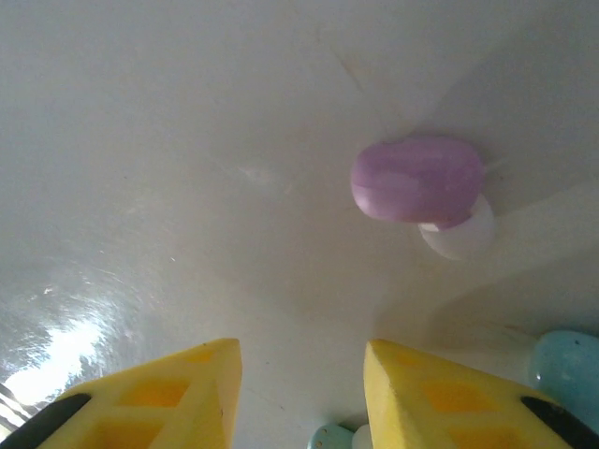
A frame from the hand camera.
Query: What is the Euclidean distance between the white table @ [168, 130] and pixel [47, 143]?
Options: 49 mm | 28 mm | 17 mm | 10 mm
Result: 49 mm
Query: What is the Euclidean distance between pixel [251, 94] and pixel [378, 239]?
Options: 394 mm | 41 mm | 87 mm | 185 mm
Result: 41 mm
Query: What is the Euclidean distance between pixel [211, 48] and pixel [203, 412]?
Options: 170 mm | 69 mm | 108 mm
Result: 69 mm
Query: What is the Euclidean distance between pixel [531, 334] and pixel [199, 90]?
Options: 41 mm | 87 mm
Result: 87 mm
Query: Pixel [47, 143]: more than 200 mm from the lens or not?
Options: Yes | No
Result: No
